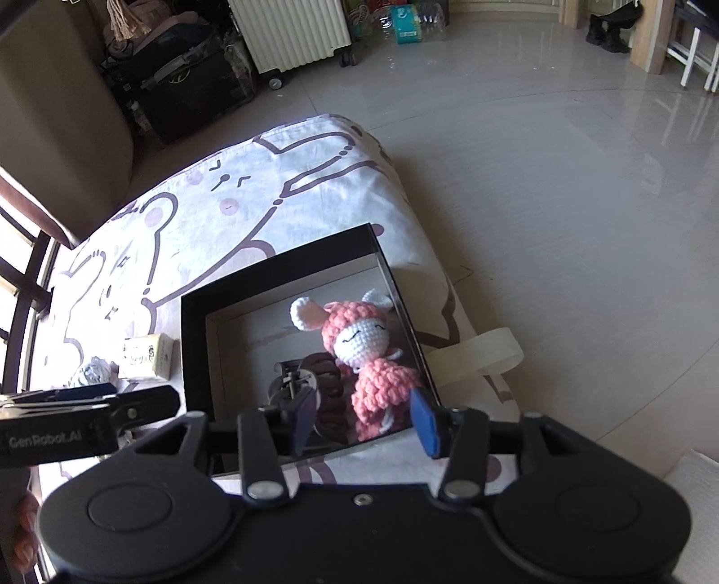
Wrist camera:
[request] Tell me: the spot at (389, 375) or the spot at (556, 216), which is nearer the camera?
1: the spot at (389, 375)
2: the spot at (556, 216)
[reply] 1
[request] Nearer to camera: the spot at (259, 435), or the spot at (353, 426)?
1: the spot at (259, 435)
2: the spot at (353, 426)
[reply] 1
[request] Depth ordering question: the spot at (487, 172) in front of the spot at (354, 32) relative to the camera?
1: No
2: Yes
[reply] 2
